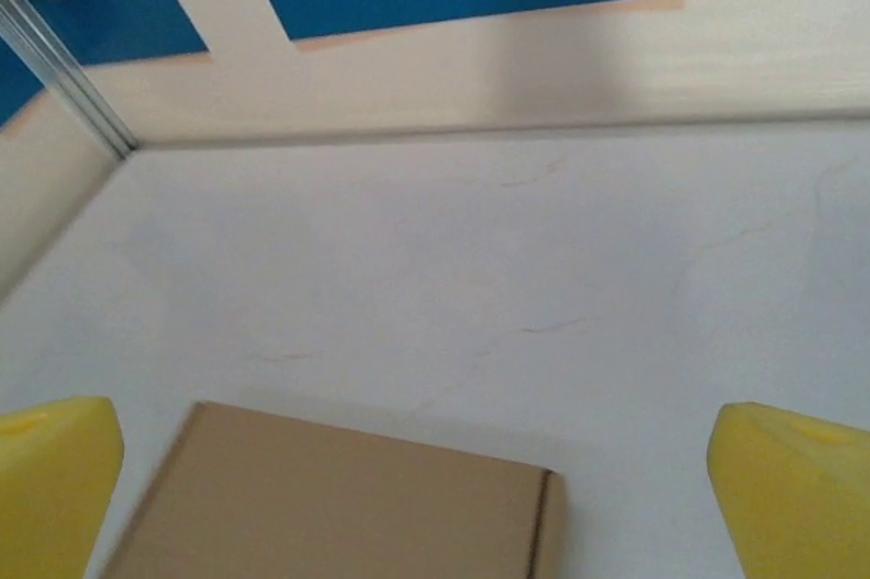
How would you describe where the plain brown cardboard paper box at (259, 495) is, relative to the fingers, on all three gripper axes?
Should be 4.1 inches left, 11.0 inches down and 8.0 inches forward.
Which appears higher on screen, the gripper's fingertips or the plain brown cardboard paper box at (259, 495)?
In the 2D image, the gripper's fingertips appear higher than the plain brown cardboard paper box at (259, 495).
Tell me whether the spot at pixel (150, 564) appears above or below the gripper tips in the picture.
The spot at pixel (150, 564) appears below the gripper tips in the picture.
